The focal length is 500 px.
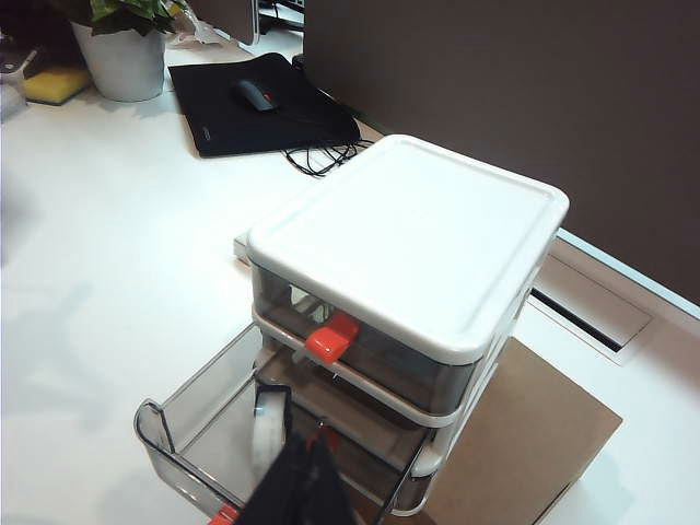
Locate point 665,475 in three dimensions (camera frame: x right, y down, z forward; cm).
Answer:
(27.9, 19.3, 44.8)

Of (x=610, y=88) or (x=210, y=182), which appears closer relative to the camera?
(x=610, y=88)

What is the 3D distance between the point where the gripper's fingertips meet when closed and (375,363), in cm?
15.5

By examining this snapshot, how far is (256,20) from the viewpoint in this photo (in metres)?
1.163

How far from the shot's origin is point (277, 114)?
0.900 metres

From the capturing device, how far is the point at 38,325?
1.681 ft

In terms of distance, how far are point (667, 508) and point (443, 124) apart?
1.874 ft

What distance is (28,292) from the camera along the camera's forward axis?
54.6 cm

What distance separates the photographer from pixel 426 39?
2.430ft

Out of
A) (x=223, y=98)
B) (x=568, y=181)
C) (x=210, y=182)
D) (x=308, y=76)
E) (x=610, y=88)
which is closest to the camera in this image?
(x=610, y=88)

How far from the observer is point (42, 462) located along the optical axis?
405mm

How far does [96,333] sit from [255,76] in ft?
2.221

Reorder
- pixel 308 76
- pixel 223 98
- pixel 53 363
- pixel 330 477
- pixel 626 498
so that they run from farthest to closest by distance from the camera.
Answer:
pixel 308 76 → pixel 223 98 → pixel 53 363 → pixel 626 498 → pixel 330 477

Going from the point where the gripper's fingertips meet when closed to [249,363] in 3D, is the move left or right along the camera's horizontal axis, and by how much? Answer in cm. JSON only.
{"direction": "left", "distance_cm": 5.6}

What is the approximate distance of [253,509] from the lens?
0.079 metres

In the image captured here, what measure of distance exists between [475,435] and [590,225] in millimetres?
416

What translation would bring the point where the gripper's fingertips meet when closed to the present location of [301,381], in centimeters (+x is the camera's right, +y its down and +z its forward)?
(-2.5, 3.8, 21.3)

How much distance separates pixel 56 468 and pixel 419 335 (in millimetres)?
354

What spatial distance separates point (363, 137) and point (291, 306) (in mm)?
695

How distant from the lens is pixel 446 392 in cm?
23.1

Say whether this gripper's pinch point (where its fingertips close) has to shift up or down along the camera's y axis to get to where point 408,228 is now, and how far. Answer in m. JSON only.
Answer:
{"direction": "up", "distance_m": 0.055}

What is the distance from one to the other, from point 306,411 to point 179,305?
0.304m

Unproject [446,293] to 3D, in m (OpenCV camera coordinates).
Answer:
(0.043, 0.016, 0.238)

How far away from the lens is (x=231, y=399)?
0.296 meters

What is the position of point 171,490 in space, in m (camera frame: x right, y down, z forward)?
(-0.147, 0.183, 0.398)

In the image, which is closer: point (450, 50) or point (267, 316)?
point (267, 316)

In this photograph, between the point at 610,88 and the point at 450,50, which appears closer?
the point at 610,88
